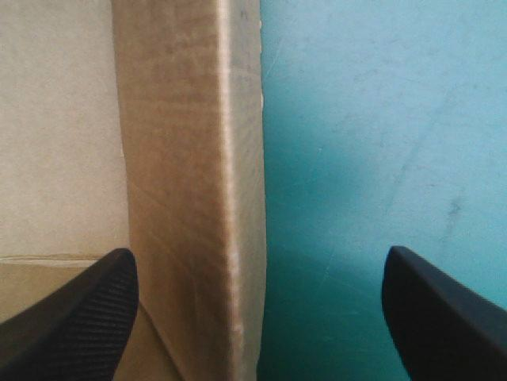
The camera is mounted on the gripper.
| lateral move to align with the teal-green cover @ (386,91) | 61 mm right. |
| the teal-green cover @ (386,91) depth along approach from the jaw tips | 84 mm. |
